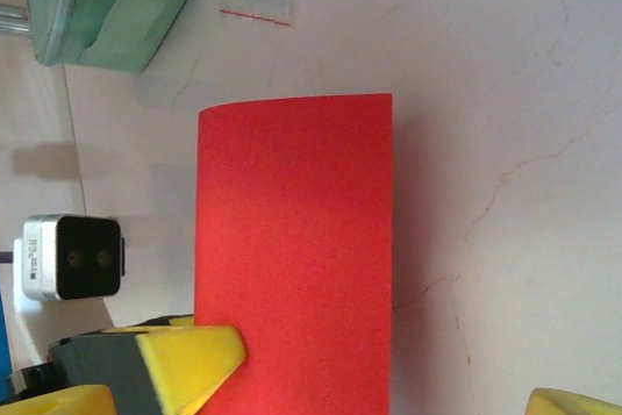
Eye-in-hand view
<question>In the gripper's own frame, where vertically is the green pouch @ (105,18) compared with the gripper's line of pointing in metres?</question>
<answer>0.072 up</answer>
<question>which way to nudge the arm for the green pouch @ (105,18), left or right</question>
<answer>left</answer>
<question>The red paper @ (294,257): how far in front of the fingers, along the direction the hand points in metres? Just the number.</question>
<answer>0.091</answer>
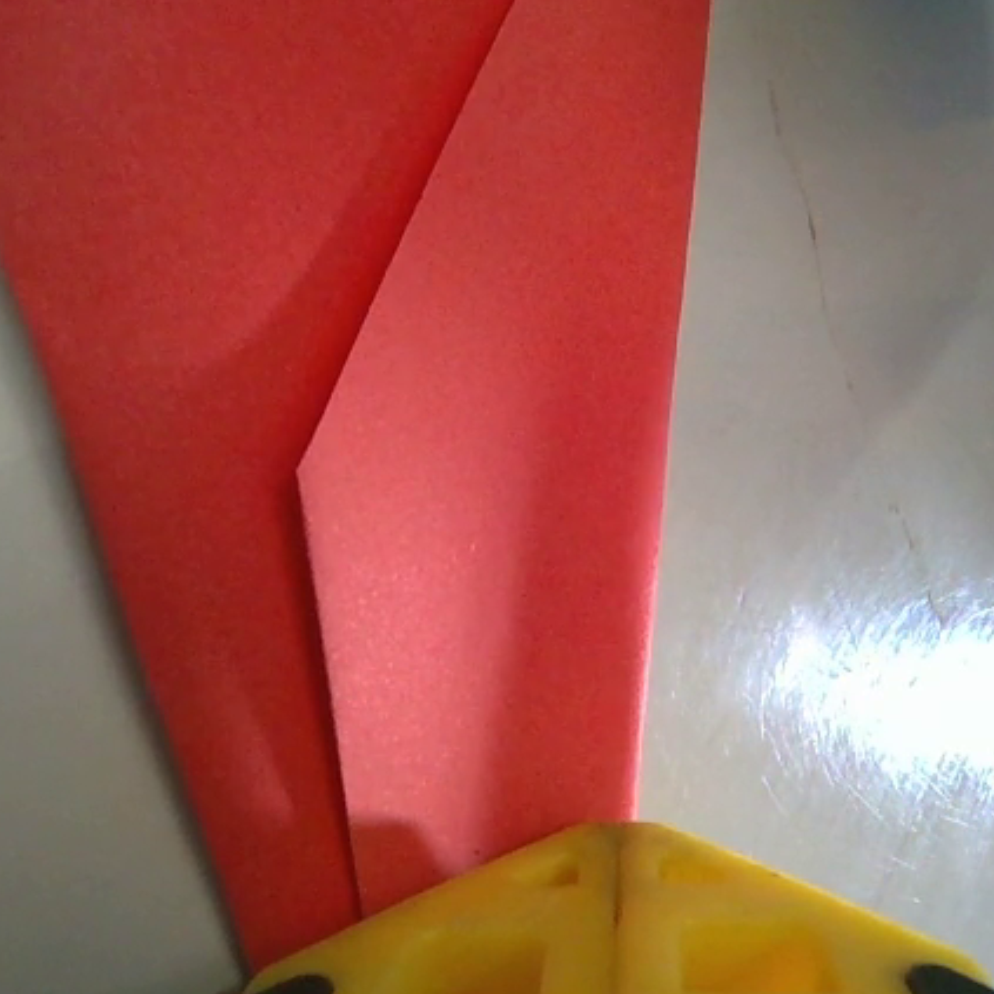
<question>In the gripper's own frame, where vertically is the layered red paper @ (363,212) compared with the gripper's line of pointing in metres?</question>
<answer>0.063 up</answer>
<question>which way to nudge the arm for the layered red paper @ (363,212), left or right</question>
<answer>left</answer>
<question>The layered red paper @ (363,212): how far in front of the fingers, along the direction the hand points in metres? Just the number.</question>
<answer>0.005</answer>
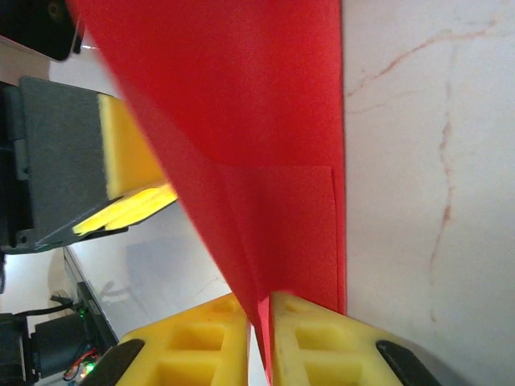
<question>In the gripper's own frame, where vertically is the red paper @ (231,84) compared with the gripper's line of pointing in metres?</question>
<answer>0.058 up</answer>
<question>The red paper @ (231,84): how far in front of the fingers, along the direction the hand points in metres? Just the number.</question>
<answer>0.036</answer>
